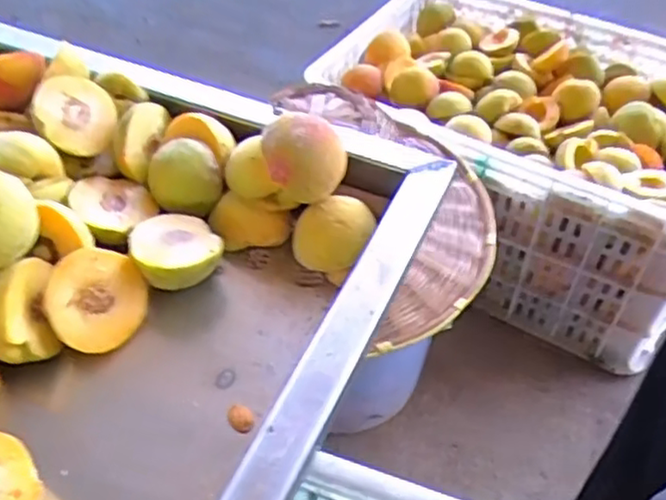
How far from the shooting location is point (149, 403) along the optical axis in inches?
16.08

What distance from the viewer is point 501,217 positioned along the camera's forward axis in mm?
871

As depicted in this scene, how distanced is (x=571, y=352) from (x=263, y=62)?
0.894 metres

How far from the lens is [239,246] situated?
48.5cm

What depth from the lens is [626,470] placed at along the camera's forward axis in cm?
53.7

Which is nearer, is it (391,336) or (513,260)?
(391,336)

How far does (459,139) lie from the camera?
0.805 meters

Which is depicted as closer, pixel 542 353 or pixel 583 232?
pixel 583 232

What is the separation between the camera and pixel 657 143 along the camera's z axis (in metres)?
0.880

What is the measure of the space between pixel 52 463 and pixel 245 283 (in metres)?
0.167

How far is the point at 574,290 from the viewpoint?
87.9 cm

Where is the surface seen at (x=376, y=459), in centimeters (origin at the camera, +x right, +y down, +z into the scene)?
(5.2, 25.2, 82.5)

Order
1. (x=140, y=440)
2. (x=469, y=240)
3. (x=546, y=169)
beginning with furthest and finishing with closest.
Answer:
(x=546, y=169)
(x=469, y=240)
(x=140, y=440)

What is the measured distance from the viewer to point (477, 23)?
1.119m

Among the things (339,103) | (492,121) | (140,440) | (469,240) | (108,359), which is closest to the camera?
(140,440)

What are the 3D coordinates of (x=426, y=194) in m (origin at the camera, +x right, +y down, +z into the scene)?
(0.063, -0.037, 0.462)

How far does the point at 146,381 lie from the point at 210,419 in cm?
5.2

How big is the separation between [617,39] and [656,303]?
0.435 m

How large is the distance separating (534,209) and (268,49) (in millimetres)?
867

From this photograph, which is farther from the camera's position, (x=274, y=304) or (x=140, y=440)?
(x=274, y=304)

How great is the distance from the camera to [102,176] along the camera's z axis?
0.504 m

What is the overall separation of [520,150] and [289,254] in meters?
0.443

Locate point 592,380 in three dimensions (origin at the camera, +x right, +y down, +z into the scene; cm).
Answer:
(34.4, 17.3, 91.3)
